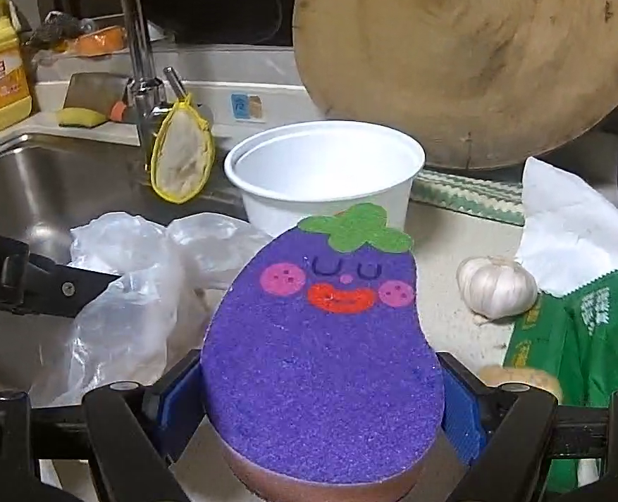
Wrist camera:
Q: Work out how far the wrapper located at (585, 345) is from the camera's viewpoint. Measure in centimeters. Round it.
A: About 26 cm.
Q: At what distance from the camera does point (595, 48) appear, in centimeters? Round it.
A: It's 38 cm away.
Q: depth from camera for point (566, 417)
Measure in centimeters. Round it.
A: That's 9 cm.
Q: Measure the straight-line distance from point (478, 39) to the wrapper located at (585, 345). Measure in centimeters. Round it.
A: Estimated: 31 cm.
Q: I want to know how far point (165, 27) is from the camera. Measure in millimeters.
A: About 738 mm from the camera.
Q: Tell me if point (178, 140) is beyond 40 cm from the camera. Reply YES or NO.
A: YES
